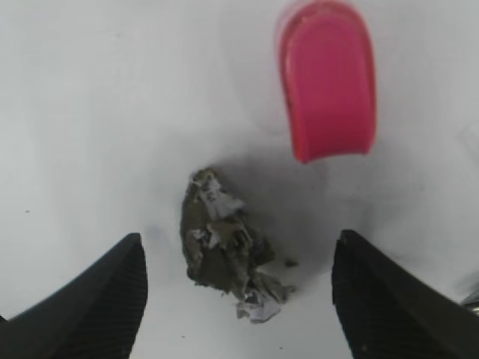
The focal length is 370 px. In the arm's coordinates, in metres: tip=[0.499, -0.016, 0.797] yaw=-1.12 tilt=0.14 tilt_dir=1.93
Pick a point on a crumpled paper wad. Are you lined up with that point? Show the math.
Crumpled paper wad: pixel (224, 243)
Where the gripper would land: (237, 242)
Error right in the image: about -0.002 m
Error up in the image: about 0.007 m
Image right, in the arm's axes = (cos(yaw), sin(yaw)) = (cos(-1.12), sin(-1.12)) = (0.436, -0.900)
Image up, in the arm's axes = (-sin(yaw), cos(yaw)) = (0.900, 0.436)
Move = error right * image right + error up * image up = -0.002 * (0.436, -0.900) + 0.007 * (0.900, 0.436) = (0.005, 0.005) m
Target = tip + move = (0.499, -0.016) + (0.005, 0.005) = (0.504, -0.011) m
Length of the move = sqrt(0.005^2 + 0.005^2) = 0.007 m
Lined up (within 0.02 m)? 0.007 < 0.02, so yes
